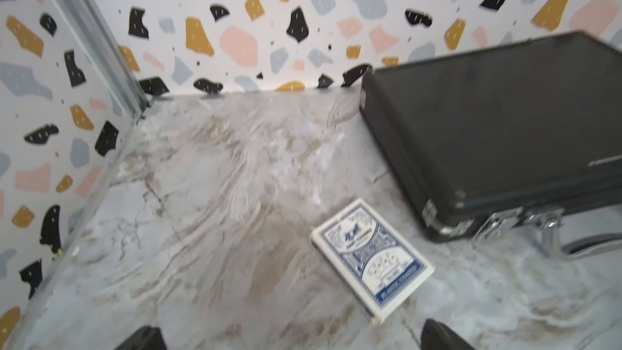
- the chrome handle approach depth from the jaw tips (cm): 13
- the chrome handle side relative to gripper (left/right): right
